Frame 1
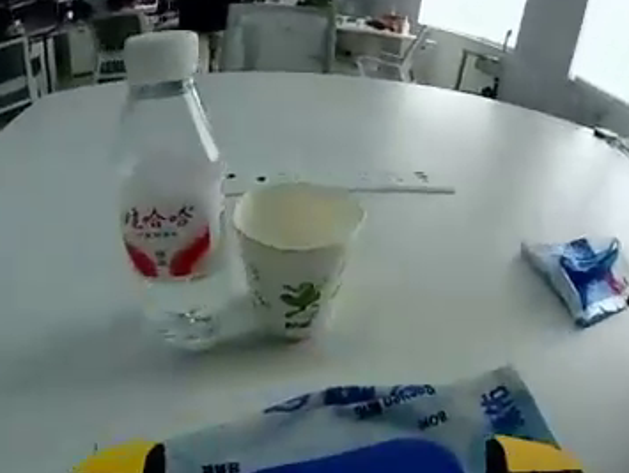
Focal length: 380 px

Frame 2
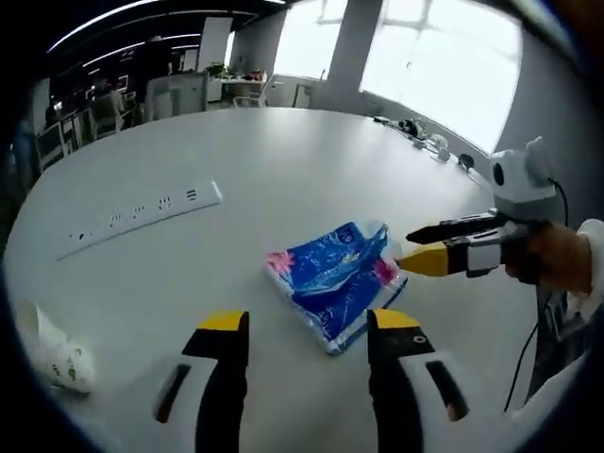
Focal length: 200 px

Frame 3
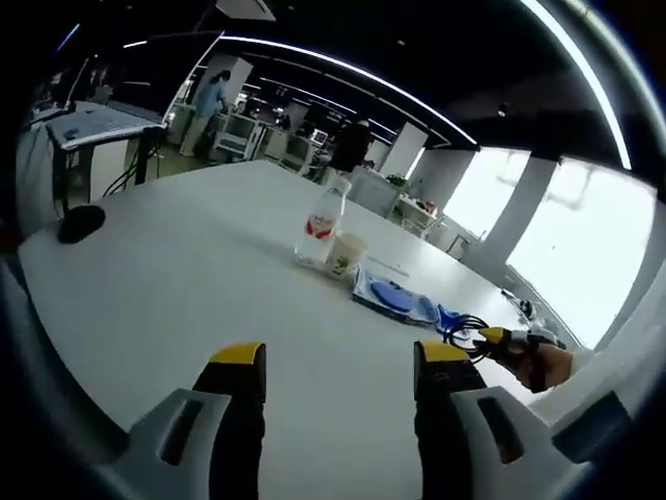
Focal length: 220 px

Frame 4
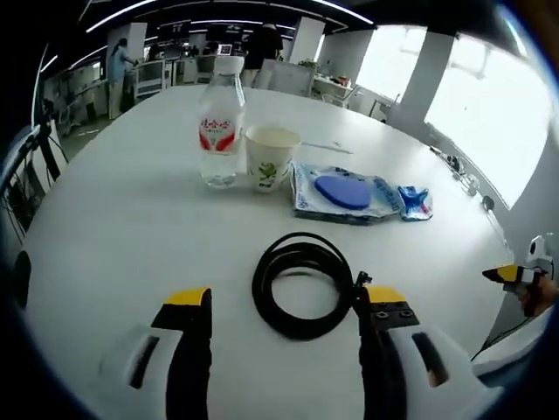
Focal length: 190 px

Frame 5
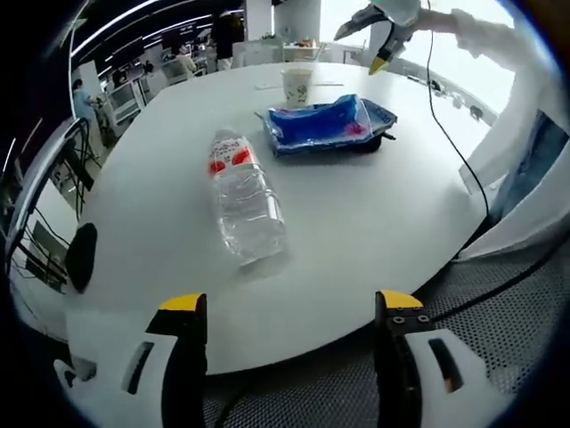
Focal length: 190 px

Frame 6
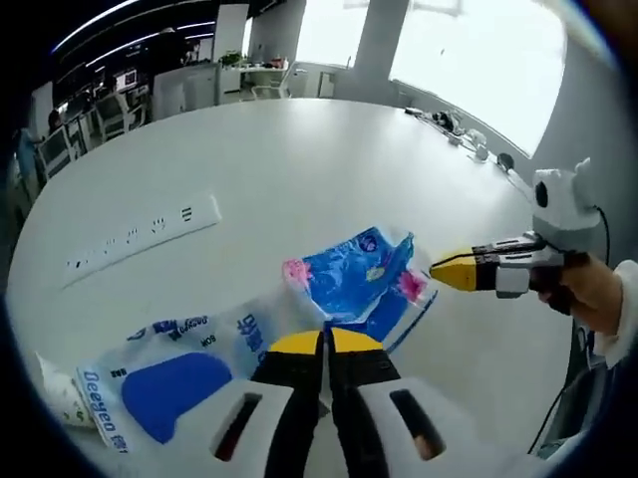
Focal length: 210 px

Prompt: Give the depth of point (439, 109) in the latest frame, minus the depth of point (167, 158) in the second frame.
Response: 128.5 centimetres

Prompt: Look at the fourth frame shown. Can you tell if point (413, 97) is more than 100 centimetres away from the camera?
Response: yes

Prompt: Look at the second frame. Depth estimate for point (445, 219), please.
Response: 34.8 centimetres

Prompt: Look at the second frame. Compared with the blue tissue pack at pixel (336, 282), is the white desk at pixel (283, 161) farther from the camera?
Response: yes

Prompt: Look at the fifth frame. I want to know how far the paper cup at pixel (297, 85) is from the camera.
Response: 31.5 centimetres

